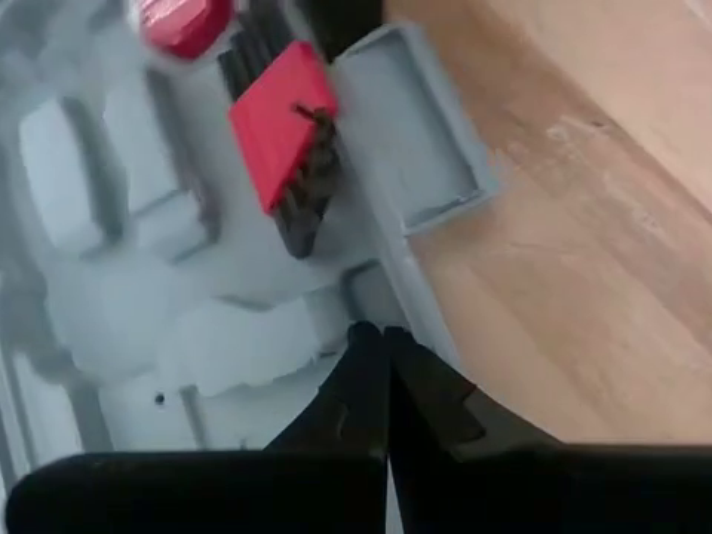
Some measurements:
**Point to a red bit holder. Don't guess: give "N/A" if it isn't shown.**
<288, 107>

